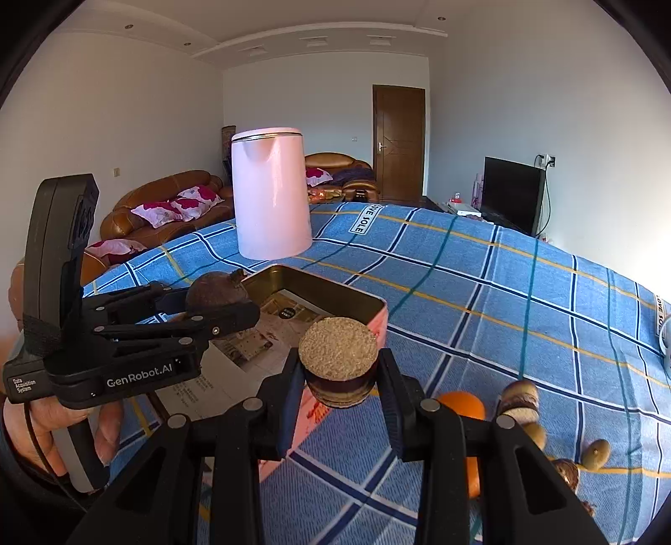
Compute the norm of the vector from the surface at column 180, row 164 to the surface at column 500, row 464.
Roughly 3.890 metres
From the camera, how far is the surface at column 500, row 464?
Roughly 0.048 metres
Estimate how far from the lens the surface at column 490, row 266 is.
Roughly 0.338 metres
